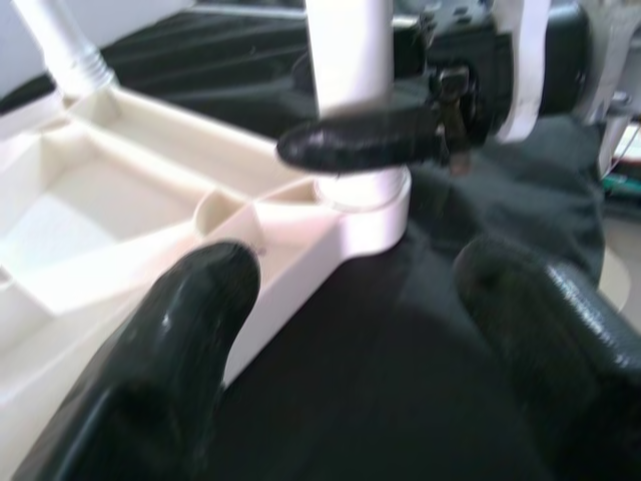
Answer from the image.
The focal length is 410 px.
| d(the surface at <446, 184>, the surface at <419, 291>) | 3.9 inches |
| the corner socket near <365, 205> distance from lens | 9.2 inches |
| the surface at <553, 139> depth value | 12.6 inches |
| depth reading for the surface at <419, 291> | 9.4 inches |
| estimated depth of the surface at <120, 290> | 9.5 inches |
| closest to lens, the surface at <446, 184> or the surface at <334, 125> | the surface at <334, 125> |
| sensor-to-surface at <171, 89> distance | 18.2 inches |
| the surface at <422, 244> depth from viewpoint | 10.4 inches |
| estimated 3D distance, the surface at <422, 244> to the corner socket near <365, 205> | 2.2 inches |
